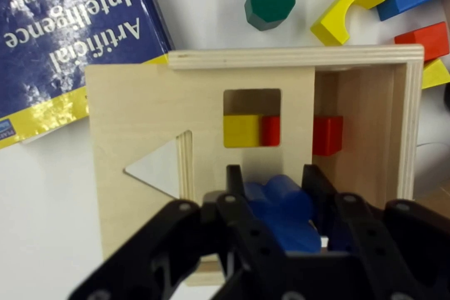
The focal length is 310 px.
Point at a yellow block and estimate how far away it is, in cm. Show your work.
Pixel: (436, 75)
Endpoints: (431, 61), (437, 85)
Size in pixels = √((437 - 431)² + (85 - 61)²) = 25 px
True size ≈ 2.2 cm
Distance = focal length · true size / size in pixels = 310 · 2.2 / 25 = 27.3 cm
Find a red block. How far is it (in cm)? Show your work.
Pixel: (430, 36)
Endpoints: (419, 28), (429, 60)
Size in pixels = √((429 - 419)² + (60 - 28)²) = 34 px
True size ≈ 3.0 cm
Distance = focal length · true size / size in pixels = 310 · 3.0 / 34 = 27.4 cm
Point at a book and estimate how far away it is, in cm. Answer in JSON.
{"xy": [24, 44], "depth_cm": 25.3}
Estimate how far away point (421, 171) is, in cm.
33.1
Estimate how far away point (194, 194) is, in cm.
19.1
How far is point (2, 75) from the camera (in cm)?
25.6
